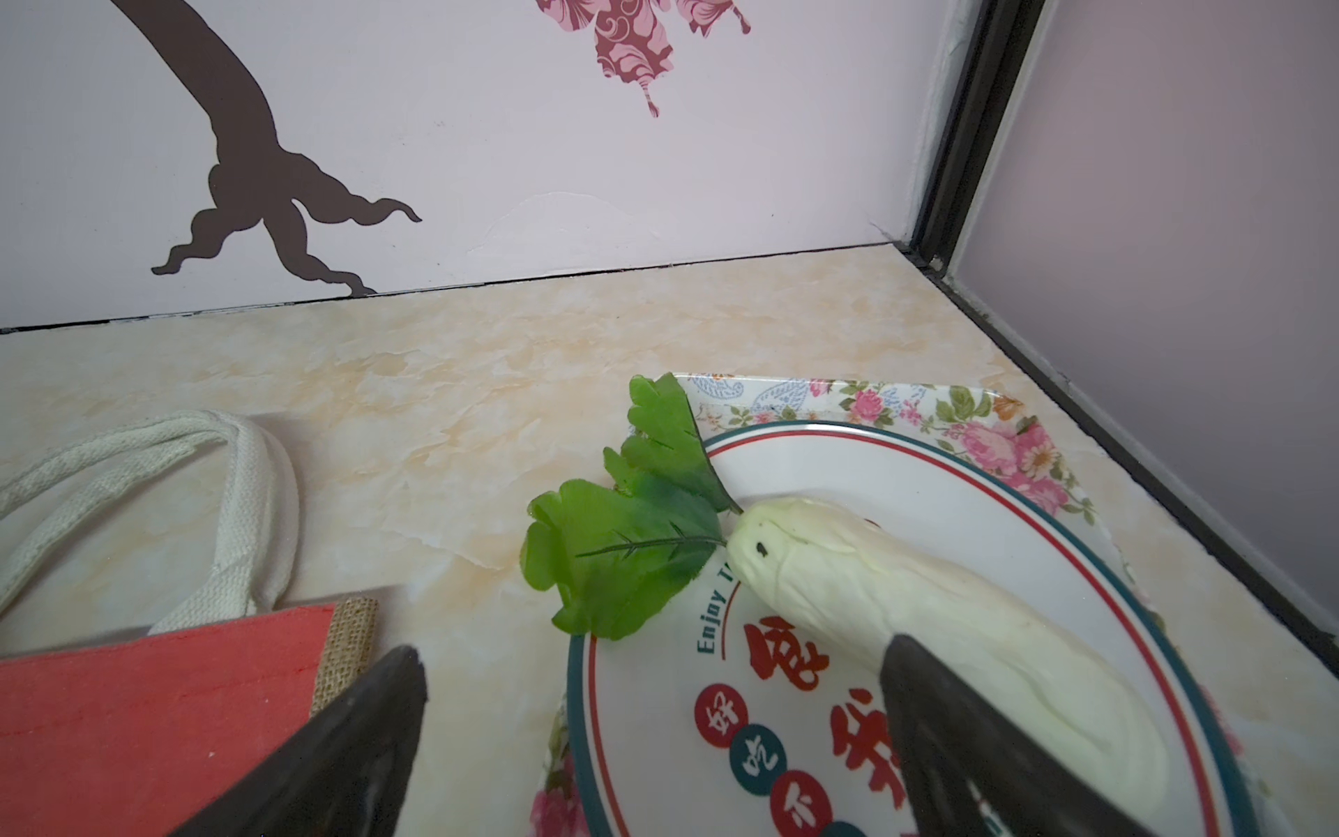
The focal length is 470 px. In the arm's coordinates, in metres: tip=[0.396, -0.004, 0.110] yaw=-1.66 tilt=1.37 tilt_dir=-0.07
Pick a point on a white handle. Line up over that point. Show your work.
White handle: at (258, 515)
Going straight down, the gripper lands at: (673, 800)
Gap right in the image ≈ -0.211 m
Gap up in the image ≈ 0.112 m
Image right, in the arm's axes = (cos(yaw), sin(yaw)) = (cos(-1.66), sin(-1.66)) = (-0.089, -0.996)
Image up, in the arm's axes = (-sin(yaw), cos(yaw)) = (0.996, -0.089)
Move = gap right × image right + gap up × image up = -0.211 × (-0.089, -0.996) + 0.112 × (0.996, -0.089) = (0.130, 0.200) m
Target = tip + move = (0.396, -0.004) + (0.130, 0.200) = (0.526, 0.196) m
Length of the move = √(0.130² + 0.200²) = 0.239 m
Already lined up (within 0.02 m)? 0.239 ≥ 0.02, so no
